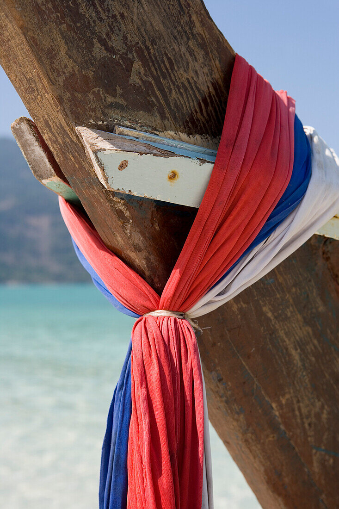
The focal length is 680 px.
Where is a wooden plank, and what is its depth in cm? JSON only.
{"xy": [149, 167], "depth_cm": 99.1}
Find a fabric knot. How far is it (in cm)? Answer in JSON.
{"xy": [175, 315], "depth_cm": 104.9}
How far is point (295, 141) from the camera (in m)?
1.122
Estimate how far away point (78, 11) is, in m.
0.988
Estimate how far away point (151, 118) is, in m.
1.039
